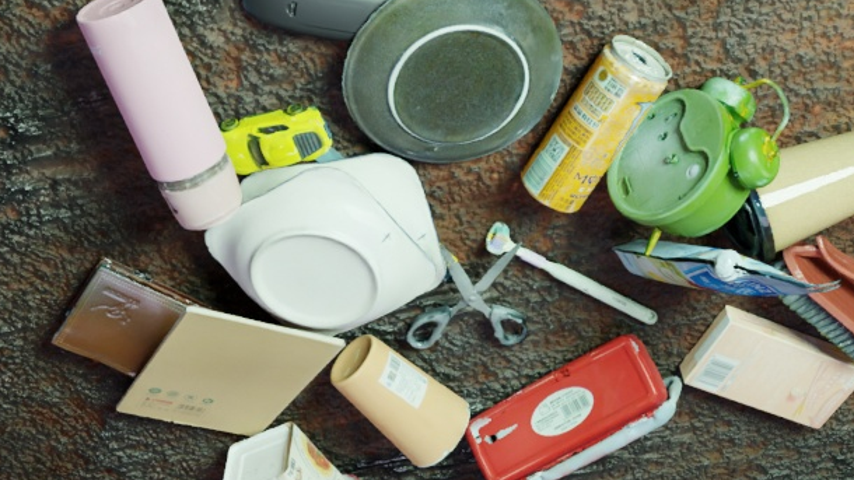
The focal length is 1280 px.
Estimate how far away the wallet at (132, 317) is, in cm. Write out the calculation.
Edge pixels: (52, 343), (195, 304)
Actual size: about 13.6 cm
Size in pixels = sqrt((195 - 52)^2 + (343 - 304)^2) = 148 px
Distance from the camera = focal length * actual size / size in pixels = 1280 * 13.6 / 148 = 117.6 cm
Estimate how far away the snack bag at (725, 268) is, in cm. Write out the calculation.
Edge pixels: (613, 249), (838, 287)
Actual size: about 18.8 cm
Size in pixels = sqrt((838 - 613)^2 + (287 - 249)^2) = 228 px
Distance from the camera = focal length * actual size / size in pixels = 1280 * 18.8 / 228 = 105.5 cm
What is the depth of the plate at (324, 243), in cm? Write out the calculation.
Edge pixels: (204, 240), (439, 240)
Actual size: about 19.8 cm
Size in pixels = 439 - 204 = 235 px
Distance from the camera = focal length * actual size / size in pixels = 1280 * 19.8 / 235 = 107.8 cm
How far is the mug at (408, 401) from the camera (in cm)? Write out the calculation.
Edge pixels: (347, 345), (454, 449)
Actual size: about 14.0 cm
Size in pixels = sqrt((454 - 347)^2 + (449 - 345)^2) = 149 px
Distance from the camera = focal length * actual size / size in pixels = 1280 * 14.0 / 149 = 120.3 cm
